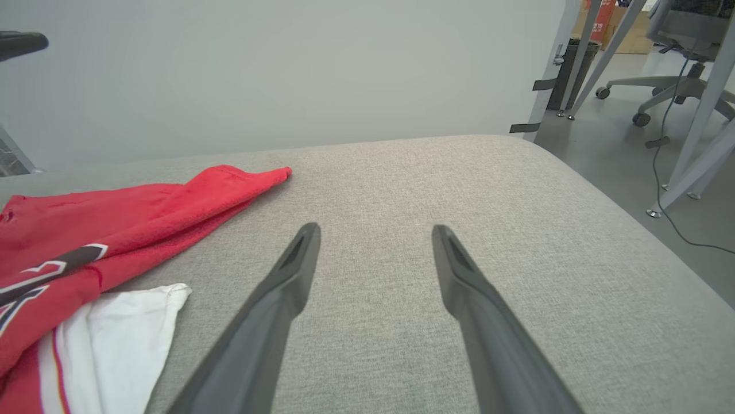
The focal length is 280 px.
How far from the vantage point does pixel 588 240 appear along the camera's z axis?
0.806ft

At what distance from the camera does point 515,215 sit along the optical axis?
0.269 meters

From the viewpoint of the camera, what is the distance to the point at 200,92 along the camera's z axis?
483 millimetres

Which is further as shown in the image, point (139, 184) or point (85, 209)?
point (139, 184)

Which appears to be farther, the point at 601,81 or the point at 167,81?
the point at 601,81

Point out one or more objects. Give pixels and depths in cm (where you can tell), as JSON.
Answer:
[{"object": "cable", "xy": [674, 226]}, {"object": "office chair", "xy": [684, 87]}, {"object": "garment", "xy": [115, 212], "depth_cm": 26.7}]

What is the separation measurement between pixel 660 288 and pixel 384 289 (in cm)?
21.3

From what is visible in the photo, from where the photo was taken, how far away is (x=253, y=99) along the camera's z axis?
0.499 m

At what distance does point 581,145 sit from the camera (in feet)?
3.630

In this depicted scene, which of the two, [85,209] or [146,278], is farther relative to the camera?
[85,209]

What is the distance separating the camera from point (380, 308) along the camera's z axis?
0.195 m

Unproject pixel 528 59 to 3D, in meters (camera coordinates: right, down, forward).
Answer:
(0.293, -0.264, 0.499)

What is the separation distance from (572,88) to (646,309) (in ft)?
4.679

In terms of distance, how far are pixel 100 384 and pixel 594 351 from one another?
30.1 centimetres

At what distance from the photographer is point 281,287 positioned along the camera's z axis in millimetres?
79

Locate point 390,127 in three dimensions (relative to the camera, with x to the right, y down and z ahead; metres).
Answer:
(0.048, -0.157, 0.566)

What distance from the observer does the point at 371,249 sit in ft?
0.773

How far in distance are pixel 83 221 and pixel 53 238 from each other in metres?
0.027
